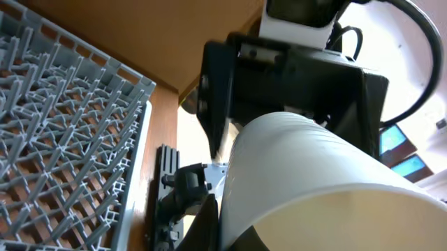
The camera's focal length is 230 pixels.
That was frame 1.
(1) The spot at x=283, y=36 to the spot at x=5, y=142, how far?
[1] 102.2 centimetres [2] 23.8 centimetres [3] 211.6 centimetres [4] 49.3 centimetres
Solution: 4
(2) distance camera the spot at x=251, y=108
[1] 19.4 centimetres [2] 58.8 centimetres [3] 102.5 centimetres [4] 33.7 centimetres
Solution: 1
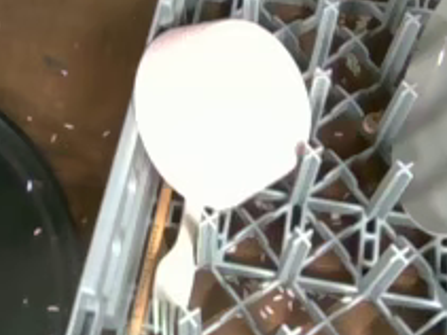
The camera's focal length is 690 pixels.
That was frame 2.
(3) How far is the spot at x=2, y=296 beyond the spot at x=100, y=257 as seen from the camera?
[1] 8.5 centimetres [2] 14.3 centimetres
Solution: 1
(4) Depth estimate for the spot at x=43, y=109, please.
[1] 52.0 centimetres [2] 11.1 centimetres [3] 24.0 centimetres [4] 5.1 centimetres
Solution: 1
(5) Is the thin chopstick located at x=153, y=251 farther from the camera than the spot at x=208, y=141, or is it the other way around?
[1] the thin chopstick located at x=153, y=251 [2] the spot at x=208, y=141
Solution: 1
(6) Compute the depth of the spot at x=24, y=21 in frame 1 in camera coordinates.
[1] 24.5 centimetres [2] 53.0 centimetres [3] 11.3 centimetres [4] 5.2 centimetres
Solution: 2
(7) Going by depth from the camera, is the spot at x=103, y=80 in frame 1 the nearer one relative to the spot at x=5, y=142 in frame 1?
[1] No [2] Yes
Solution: 1
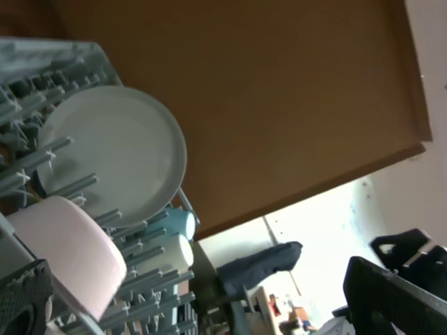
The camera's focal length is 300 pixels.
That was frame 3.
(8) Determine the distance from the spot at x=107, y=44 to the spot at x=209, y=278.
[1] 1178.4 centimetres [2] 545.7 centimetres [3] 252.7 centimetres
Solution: 3
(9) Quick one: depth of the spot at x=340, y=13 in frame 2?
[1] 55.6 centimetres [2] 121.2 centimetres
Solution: 1
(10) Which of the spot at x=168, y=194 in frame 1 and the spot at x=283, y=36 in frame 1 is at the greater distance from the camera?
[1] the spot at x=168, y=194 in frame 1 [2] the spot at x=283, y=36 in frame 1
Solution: 1
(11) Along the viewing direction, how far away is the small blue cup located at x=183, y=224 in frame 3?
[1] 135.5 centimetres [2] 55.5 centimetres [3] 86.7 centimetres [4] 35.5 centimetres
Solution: 2
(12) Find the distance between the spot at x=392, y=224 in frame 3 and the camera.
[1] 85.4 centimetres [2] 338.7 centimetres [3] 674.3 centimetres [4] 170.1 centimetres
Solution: 2
